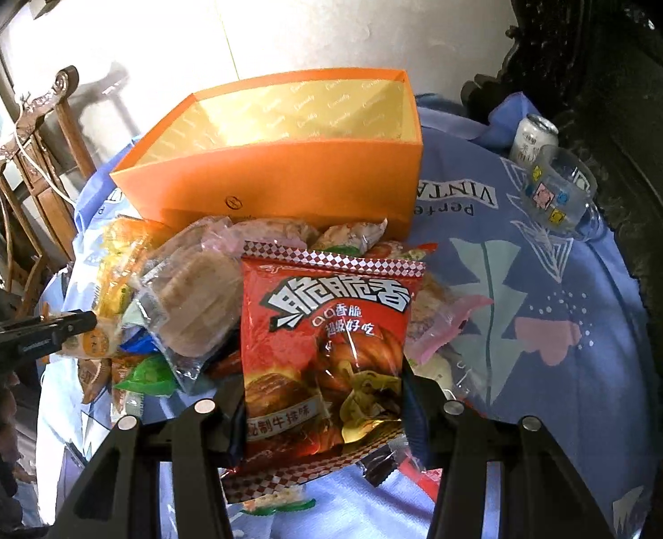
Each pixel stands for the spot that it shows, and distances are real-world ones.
how far apart point (230, 258) and point (385, 345)
Answer:
A string stretched from point (230, 258) to point (385, 345) would measure 12.6 centimetres.
how far apart point (397, 157) and point (198, 101)
Answer:
A string stretched from point (397, 157) to point (198, 101) would measure 37.1 centimetres.
how far apart point (347, 69) and point (430, 498)
Answer:
A string stretched from point (347, 69) to point (430, 498) would measure 48.0 centimetres.
Please verify whether the lens is less than 20 centimetres from point (198, 101).
Answer:
no
Which one is farther, camera-wise: point (385, 345) or point (230, 258)?
Answer:
Of point (385, 345) and point (230, 258), the more distant from the viewpoint is point (230, 258).
depth from camera for point (347, 69)
Answer:
The camera sees point (347, 69) at a depth of 30.5 centimetres.
How far off is point (397, 157) from whoever took this picture?
Answer:
Relative to the camera, point (397, 157) sits at a depth of 19.1 centimetres.
Looking at this photo, what's the depth of point (430, 498)?
Answer:
In this image, the depth of point (430, 498) is roughly 14.4 centimetres.
